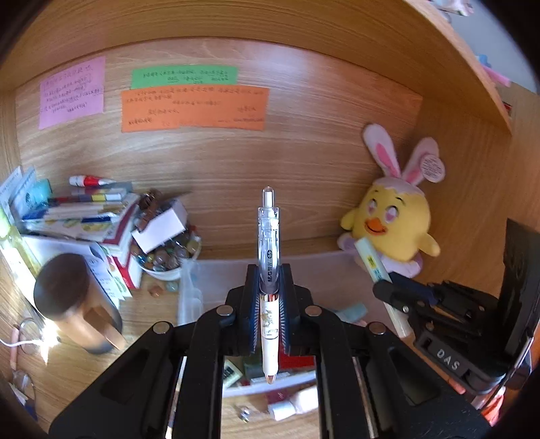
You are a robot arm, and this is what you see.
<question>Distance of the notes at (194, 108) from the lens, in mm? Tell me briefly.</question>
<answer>The depth of the notes at (194, 108) is 237 millimetres.</answer>
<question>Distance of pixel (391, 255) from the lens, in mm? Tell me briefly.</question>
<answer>The depth of pixel (391, 255) is 292 millimetres.</answer>
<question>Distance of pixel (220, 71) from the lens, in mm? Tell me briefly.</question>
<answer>The depth of pixel (220, 71) is 214 millimetres.</answer>
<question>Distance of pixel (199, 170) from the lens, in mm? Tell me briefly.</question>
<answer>The depth of pixel (199, 170) is 291 millimetres.</answer>
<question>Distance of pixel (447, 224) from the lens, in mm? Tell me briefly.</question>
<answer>The depth of pixel (447, 224) is 281 millimetres.</answer>
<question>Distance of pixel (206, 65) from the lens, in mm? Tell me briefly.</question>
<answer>The depth of pixel (206, 65) is 204 millimetres.</answer>
